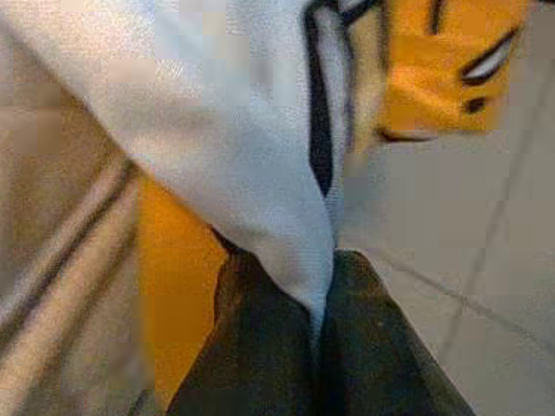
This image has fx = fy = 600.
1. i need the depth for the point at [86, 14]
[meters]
Roughly 0.067 m from the viewpoint.
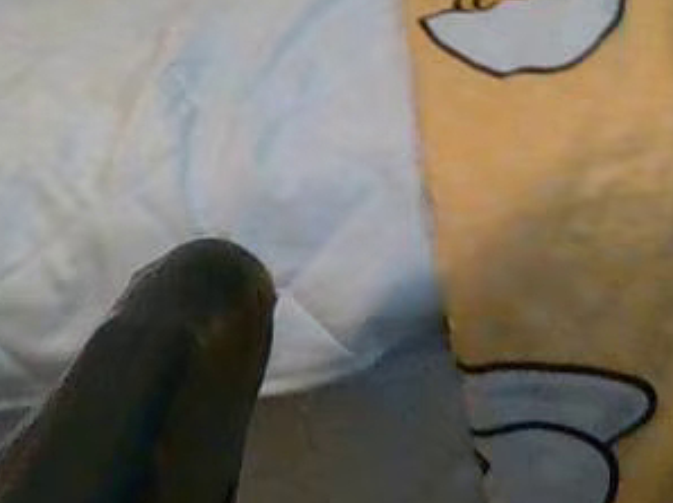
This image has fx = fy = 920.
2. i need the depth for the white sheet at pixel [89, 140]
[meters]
Roughly 0.597 m from the viewpoint.
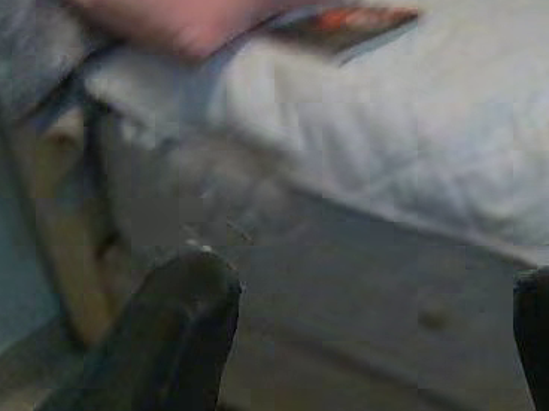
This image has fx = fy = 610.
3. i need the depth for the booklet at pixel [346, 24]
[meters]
Roughly 0.816 m from the viewpoint.
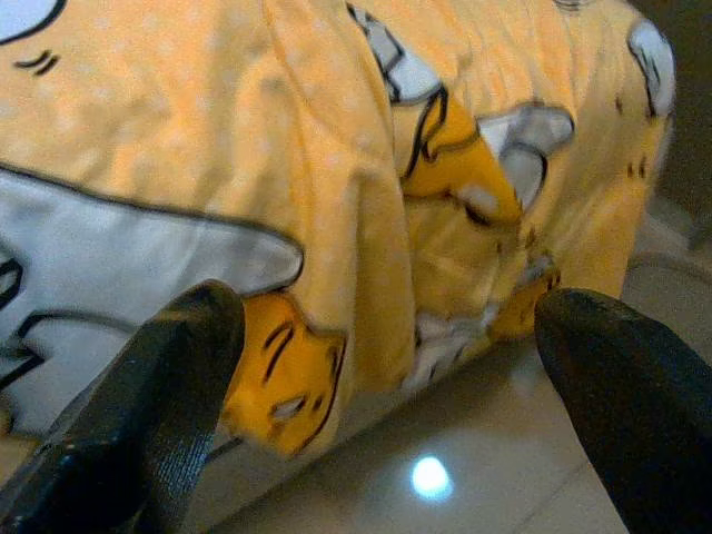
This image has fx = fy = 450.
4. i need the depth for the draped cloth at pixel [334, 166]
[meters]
Roughly 0.299 m from the viewpoint.
